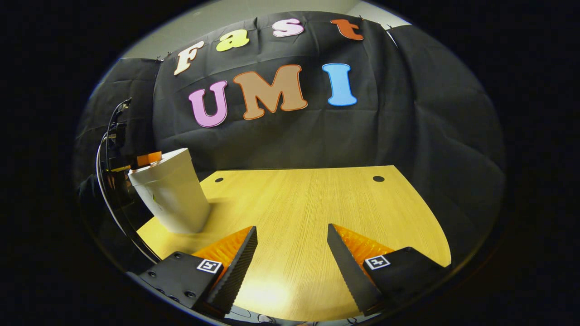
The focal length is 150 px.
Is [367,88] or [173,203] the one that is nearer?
[173,203]

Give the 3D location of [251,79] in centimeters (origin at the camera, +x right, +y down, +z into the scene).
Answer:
(-17.5, -57.9, 60.4)

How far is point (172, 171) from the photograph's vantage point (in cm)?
31.4

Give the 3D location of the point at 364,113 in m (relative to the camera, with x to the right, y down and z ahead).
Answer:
(0.382, -0.352, 0.593)

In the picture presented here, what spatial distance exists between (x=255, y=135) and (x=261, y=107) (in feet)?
0.57

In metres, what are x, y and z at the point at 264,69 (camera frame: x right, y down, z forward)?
(-0.105, -0.622, 0.571)

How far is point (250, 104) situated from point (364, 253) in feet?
2.66

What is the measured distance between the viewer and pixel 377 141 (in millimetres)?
643

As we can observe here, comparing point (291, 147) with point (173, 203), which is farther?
point (291, 147)

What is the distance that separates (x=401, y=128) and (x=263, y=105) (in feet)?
2.43

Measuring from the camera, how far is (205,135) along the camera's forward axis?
815mm

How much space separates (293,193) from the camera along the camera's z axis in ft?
1.76

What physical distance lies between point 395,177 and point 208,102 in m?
1.09

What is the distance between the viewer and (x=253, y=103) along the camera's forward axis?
677 millimetres

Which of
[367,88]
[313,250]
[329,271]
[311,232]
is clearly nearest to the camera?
[329,271]

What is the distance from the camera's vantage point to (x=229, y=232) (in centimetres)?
37.4

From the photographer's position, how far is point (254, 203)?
1.661 feet

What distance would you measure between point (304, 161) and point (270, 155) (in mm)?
187

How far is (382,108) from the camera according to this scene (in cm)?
55.5

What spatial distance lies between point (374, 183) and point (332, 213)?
0.27 metres

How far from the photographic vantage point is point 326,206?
44.2 centimetres

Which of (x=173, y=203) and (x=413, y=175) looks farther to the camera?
(x=413, y=175)

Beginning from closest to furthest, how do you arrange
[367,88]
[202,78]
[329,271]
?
[329,271] < [367,88] < [202,78]
